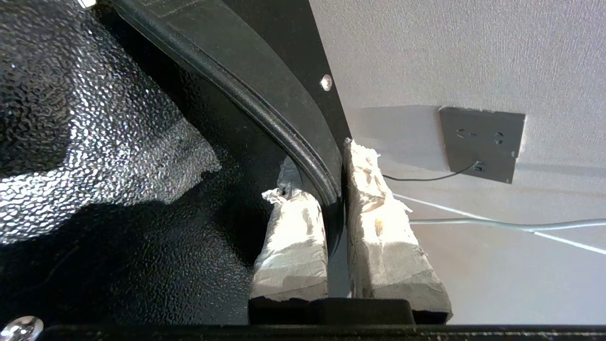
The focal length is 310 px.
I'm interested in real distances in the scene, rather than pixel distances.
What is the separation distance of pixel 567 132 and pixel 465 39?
6.38 inches

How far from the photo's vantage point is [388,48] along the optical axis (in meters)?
0.30

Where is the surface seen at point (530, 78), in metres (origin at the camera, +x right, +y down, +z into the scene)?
(0.206, -0.084, 0.275)

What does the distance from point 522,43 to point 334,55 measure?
177 mm

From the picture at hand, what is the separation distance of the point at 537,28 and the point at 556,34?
0.57 inches

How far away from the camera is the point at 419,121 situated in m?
0.39

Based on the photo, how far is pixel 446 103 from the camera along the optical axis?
34.4 cm

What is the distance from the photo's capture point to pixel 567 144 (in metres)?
0.33

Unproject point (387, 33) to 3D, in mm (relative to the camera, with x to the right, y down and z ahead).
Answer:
(78, -132, 290)

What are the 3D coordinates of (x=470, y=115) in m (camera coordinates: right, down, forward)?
(0.189, -0.062, 0.345)

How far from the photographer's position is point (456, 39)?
266 mm

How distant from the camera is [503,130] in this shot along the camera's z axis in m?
0.34

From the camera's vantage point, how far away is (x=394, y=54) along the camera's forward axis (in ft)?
1.01

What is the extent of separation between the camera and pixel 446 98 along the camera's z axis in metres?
0.34

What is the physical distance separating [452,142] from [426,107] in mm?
73

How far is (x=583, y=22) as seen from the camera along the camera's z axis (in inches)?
8.53

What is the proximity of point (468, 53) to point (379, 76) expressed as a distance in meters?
0.10

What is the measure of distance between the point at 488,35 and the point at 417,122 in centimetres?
15.3
